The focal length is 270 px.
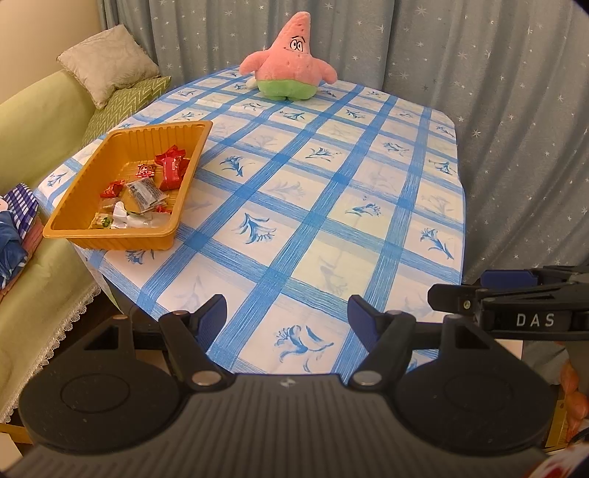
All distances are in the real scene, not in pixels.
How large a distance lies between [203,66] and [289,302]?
1191 millimetres

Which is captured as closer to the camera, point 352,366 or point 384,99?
point 352,366

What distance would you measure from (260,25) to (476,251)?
1315 mm

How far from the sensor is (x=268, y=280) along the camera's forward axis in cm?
31.5

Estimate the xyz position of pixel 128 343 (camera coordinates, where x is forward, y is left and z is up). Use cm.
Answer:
(6.8, 4.8, -3.4)

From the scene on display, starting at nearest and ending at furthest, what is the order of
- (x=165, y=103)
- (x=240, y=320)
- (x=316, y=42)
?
(x=240, y=320)
(x=165, y=103)
(x=316, y=42)

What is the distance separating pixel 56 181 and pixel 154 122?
27.7cm

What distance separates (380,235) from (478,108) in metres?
0.727

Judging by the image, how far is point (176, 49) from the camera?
3.492 ft

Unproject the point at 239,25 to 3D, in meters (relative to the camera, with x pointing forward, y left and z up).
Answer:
(0.855, 0.193, 0.828)

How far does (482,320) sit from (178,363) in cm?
15.7

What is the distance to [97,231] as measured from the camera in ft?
0.874

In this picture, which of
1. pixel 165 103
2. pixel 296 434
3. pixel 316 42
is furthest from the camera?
pixel 316 42

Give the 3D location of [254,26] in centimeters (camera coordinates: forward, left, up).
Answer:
(83.0, 12.5, 79.5)

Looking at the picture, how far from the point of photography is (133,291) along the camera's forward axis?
296 millimetres

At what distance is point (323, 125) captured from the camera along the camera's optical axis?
0.572 meters

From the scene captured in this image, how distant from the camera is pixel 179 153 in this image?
1.336 feet

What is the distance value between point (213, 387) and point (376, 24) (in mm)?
927

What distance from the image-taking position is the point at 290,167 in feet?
1.530

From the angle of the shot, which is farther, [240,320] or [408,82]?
[408,82]

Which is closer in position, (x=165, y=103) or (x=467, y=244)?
(x=165, y=103)

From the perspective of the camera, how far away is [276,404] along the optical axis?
5.1 cm

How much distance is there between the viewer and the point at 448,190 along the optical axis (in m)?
0.447
